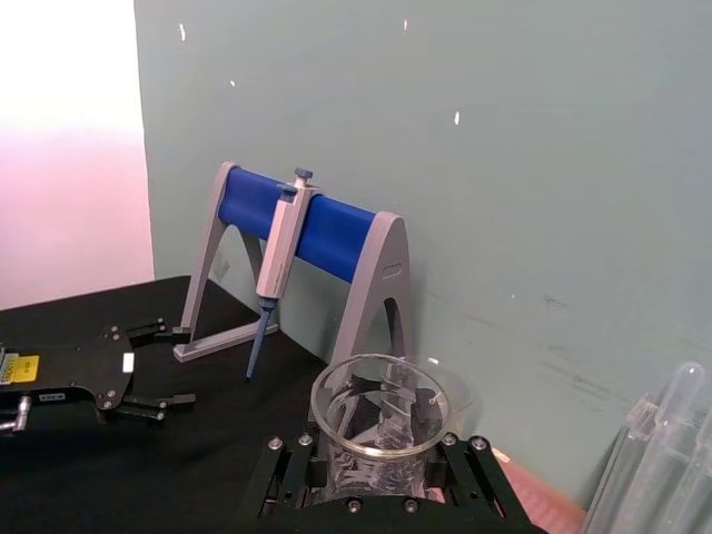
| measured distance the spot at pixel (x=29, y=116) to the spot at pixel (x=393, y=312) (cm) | 84.9 |
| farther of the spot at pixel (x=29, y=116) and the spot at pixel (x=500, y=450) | spot at pixel (x=29, y=116) |
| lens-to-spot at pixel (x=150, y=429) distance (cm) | 48.3 |
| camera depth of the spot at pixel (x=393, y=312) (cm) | 44.3 |
